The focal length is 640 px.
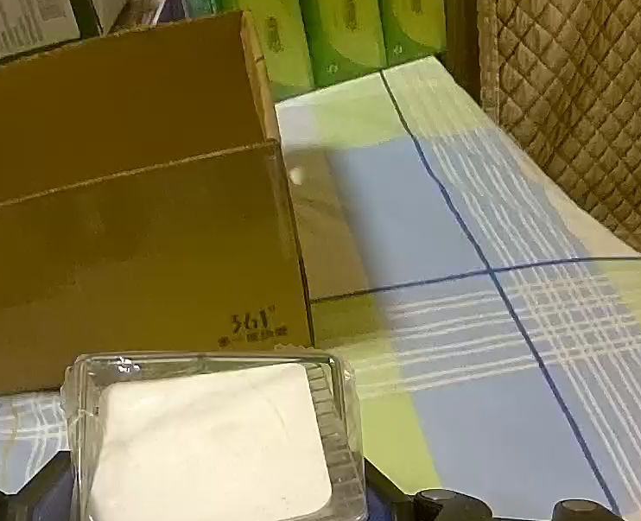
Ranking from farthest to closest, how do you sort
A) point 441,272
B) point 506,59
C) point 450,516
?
point 506,59, point 441,272, point 450,516

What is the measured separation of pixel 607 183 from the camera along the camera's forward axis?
0.792 metres

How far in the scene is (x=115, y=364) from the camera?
0.141 metres

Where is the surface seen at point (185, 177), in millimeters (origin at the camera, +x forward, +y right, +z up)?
(269, -57, 36)

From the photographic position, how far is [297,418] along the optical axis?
5.14 inches

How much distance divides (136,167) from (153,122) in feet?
0.136

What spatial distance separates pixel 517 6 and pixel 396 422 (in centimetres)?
54.0

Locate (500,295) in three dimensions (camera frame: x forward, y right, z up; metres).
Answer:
(0.368, 0.106, -0.019)

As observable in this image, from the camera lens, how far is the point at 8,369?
0.323m

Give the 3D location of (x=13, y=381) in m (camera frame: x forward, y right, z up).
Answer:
(0.328, -0.171, -0.067)

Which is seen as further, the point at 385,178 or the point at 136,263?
the point at 385,178

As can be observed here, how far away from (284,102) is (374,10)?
0.128 m

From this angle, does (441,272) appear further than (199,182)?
Yes

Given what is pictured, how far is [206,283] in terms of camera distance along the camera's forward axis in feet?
1.007

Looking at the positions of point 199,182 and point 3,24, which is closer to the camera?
point 199,182

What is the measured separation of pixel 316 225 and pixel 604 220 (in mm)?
561

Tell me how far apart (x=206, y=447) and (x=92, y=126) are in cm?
39.0

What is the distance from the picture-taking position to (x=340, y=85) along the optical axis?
24.01 inches

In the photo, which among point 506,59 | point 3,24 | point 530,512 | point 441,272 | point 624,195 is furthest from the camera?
point 624,195

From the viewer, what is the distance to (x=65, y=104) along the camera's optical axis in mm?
443

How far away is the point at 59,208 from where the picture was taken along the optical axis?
266mm

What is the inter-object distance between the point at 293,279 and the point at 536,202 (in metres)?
0.208

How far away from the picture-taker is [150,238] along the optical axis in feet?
0.933
